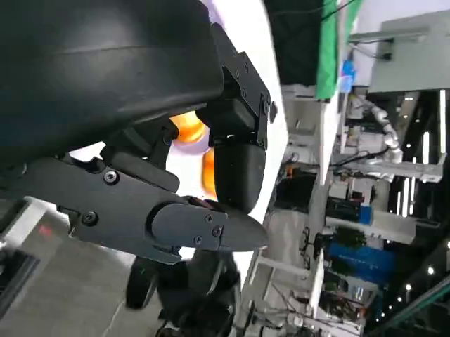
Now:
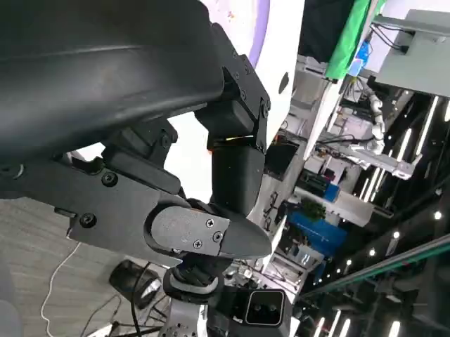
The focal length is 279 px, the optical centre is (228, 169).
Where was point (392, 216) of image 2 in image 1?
[439, 226]
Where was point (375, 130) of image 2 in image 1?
[388, 140]
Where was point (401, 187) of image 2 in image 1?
[438, 192]
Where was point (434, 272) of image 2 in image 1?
out of view
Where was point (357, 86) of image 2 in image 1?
[357, 103]
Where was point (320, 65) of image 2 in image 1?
[308, 90]
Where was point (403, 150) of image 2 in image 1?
[426, 154]
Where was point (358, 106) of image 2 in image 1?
[364, 121]
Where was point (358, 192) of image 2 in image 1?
[393, 207]
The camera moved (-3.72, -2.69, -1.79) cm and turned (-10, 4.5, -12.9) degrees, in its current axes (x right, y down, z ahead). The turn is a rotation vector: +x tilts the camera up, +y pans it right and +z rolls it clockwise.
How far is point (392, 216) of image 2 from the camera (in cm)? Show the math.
In image 1: (439, 226)
Lens distortion: small
Without the rotation = (439, 226) rotated by (10, -4.5, 12.9) degrees = (390, 215)
Shift in x = 390 - 392 = -2 px, too small to triangulate
Depth by eye ≈ 439.0 cm
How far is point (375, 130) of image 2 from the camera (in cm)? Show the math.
In image 1: (388, 140)
Lens distortion: small
Without the rotation = (388, 140) rotated by (10, -4.5, 12.9) degrees = (371, 126)
Shift in x = 371 - 375 = -4 px, too small to triangulate
Depth by eye ≈ 203.6 cm
